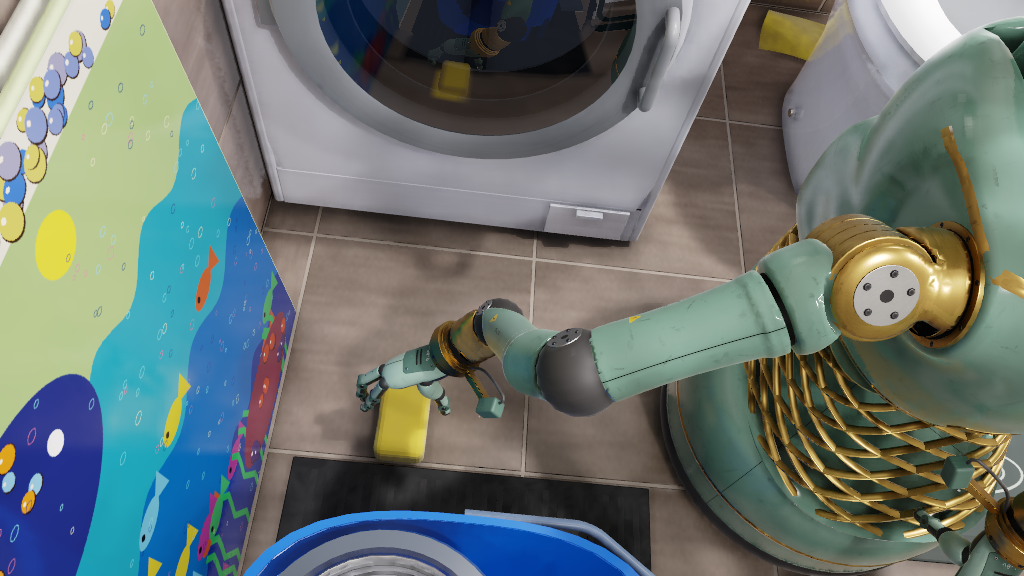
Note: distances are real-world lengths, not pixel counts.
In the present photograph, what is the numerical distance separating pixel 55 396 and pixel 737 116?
3.879 feet

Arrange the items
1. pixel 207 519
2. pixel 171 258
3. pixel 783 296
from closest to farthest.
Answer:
pixel 783 296
pixel 171 258
pixel 207 519

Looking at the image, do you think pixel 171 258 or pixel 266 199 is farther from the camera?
pixel 266 199

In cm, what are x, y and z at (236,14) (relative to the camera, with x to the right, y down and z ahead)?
(-30.7, -30.4, 84.7)

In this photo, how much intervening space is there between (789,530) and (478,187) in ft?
1.98

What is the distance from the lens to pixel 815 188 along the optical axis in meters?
0.81

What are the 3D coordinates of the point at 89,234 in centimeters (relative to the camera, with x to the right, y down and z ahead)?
(-30.4, -3.8, 54.7)

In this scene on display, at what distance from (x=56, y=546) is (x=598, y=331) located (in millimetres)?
422

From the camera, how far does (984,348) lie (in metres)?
0.55

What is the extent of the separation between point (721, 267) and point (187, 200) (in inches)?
31.96

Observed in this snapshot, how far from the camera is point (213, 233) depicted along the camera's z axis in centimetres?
76.9

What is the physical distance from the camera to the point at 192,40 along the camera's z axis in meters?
0.80

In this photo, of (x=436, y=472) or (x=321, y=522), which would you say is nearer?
(x=321, y=522)

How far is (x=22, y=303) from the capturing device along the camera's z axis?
0.48 metres

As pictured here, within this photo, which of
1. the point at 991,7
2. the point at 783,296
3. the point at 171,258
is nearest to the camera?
the point at 783,296

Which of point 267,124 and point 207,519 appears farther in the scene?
point 267,124

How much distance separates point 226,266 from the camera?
809mm

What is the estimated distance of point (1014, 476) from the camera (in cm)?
108.4

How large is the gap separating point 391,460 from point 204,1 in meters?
0.58

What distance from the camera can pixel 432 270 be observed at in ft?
3.76

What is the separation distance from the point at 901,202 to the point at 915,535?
39.6 centimetres

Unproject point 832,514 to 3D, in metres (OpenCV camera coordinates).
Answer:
(0.346, 0.244, 0.821)

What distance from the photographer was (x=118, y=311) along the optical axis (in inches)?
23.39
